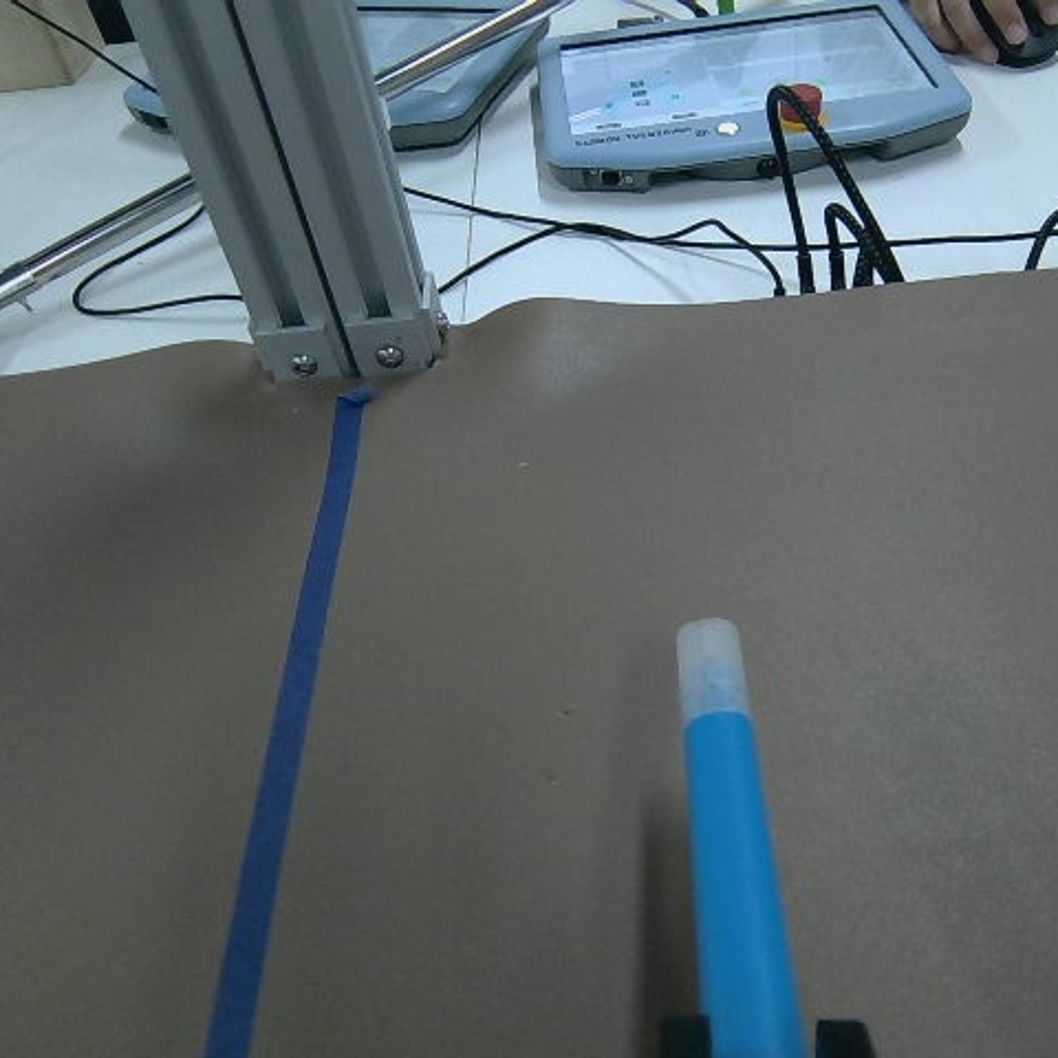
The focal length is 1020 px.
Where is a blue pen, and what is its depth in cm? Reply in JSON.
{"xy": [746, 953], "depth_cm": 16.9}
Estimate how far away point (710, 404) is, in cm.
37.8
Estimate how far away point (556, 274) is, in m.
0.637
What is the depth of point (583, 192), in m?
0.707
